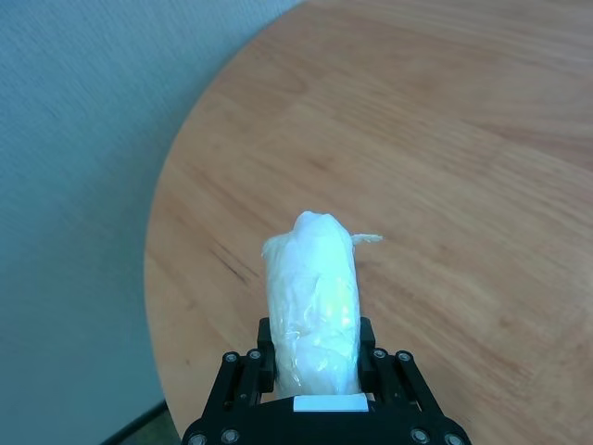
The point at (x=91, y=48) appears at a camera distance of 34 cm.
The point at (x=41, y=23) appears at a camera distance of 31 cm.
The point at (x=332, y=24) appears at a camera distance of 37 cm.
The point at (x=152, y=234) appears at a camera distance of 29 cm.
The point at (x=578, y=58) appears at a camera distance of 27 cm.
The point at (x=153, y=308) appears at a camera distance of 26 cm.
